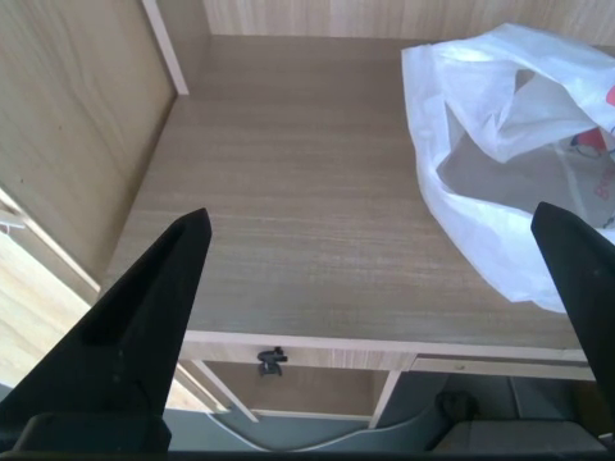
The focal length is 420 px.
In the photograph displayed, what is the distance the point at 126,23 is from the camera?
46.3 cm

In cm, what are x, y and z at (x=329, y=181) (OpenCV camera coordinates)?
(2.6, -5.5, 48.0)

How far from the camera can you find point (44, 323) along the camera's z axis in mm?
537

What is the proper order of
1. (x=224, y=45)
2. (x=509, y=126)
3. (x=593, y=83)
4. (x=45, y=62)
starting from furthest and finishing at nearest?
(x=224, y=45), (x=509, y=126), (x=593, y=83), (x=45, y=62)

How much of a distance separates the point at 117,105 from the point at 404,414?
2.900 ft

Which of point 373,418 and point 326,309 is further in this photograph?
point 373,418

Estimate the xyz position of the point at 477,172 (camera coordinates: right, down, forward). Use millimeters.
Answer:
(192, -66, 473)

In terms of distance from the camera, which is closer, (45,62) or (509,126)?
(45,62)

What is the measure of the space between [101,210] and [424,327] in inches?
13.63

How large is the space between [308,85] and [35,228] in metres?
0.366

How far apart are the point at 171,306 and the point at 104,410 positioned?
3.1cm

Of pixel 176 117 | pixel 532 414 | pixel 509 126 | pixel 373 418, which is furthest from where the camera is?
pixel 532 414

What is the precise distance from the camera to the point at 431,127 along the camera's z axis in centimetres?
33.3

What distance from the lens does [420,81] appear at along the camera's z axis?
0.355m

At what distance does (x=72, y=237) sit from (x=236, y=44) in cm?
37.8

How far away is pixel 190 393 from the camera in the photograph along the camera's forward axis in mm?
795

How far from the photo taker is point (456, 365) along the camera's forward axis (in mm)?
471

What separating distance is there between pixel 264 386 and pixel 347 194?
0.618 m

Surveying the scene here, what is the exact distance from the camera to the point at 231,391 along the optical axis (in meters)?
0.737

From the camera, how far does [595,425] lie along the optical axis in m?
0.909

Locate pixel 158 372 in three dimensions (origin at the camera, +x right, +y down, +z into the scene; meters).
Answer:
(-0.033, 0.032, 0.096)

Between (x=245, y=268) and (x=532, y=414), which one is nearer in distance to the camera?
(x=245, y=268)

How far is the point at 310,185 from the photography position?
0.477 metres
